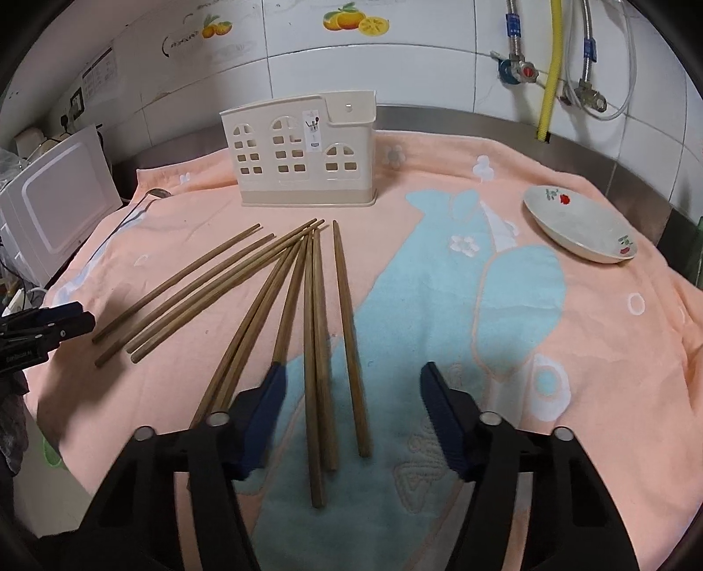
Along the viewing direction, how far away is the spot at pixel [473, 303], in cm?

The depth is 20.3 centimeters.

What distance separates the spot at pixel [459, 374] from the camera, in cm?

The spot at pixel [459, 374] sits about 16.1 centimeters away.

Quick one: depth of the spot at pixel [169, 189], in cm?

44.8 centimeters, roughly.

